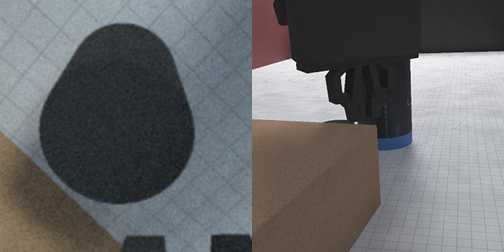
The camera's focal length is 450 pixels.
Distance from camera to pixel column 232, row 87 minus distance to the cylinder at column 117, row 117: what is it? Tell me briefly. By about 53 millimetres.
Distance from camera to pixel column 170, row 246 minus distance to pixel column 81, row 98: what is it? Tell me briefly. By about 77 millimetres.
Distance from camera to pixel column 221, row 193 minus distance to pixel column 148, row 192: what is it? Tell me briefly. By about 61 millimetres.
